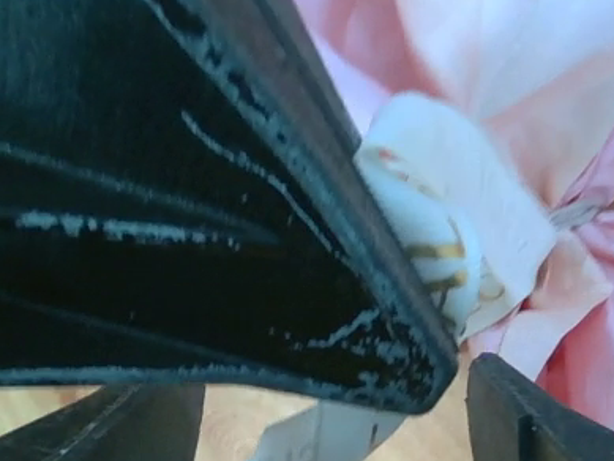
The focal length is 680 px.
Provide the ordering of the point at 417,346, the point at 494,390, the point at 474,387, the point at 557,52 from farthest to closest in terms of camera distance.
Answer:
the point at 557,52, the point at 474,387, the point at 494,390, the point at 417,346

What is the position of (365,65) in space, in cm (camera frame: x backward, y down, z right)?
(-24.0, -5.7, 2.1)

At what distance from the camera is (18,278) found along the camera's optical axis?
0.08 metres

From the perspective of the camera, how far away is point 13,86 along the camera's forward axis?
6.9cm

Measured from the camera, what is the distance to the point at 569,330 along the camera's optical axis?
0.611ft

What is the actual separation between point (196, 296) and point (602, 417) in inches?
5.10

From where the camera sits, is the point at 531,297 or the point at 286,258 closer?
the point at 286,258

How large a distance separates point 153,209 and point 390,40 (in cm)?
18.1

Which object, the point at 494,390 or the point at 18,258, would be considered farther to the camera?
the point at 494,390

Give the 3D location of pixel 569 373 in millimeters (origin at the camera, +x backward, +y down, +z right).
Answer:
(-180, 40, 73)

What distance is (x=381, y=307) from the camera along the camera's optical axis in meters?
0.08

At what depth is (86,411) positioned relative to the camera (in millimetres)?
105

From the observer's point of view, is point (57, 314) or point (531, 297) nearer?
point (57, 314)

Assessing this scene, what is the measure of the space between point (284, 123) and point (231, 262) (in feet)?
0.07

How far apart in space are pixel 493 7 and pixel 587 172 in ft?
0.18

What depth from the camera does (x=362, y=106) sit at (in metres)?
0.20

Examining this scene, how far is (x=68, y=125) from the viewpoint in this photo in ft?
0.23

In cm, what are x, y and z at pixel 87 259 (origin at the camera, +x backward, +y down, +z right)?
(-8.0, 0.4, -2.5)

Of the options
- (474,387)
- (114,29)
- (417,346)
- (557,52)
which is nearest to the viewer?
(114,29)

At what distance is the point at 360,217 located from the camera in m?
0.08

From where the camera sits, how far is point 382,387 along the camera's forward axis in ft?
0.30

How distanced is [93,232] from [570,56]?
14.3cm
